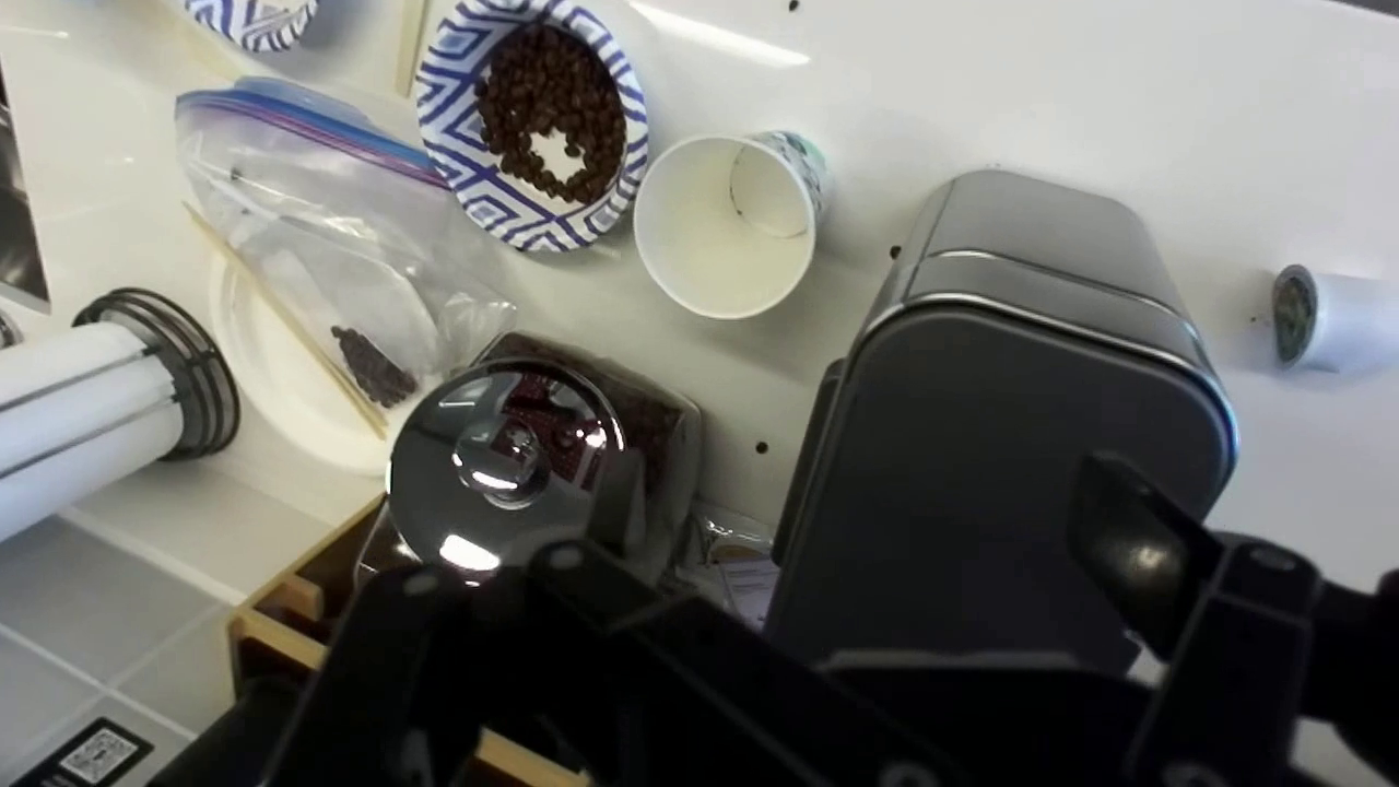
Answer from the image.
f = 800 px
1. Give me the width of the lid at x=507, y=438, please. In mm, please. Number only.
126
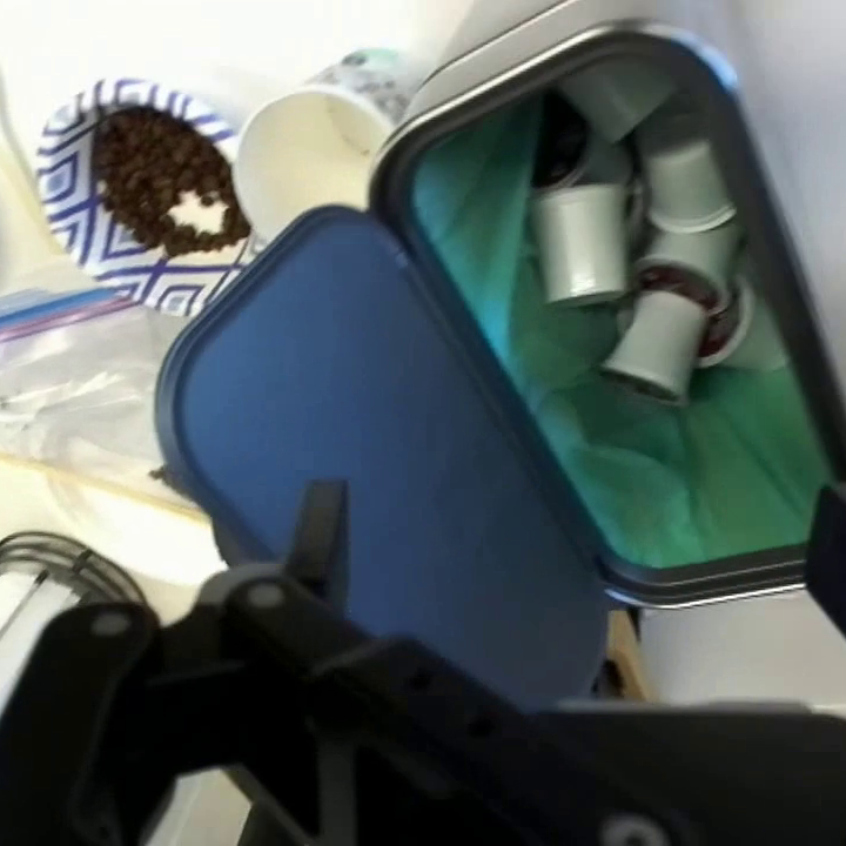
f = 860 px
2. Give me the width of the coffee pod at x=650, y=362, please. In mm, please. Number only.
36
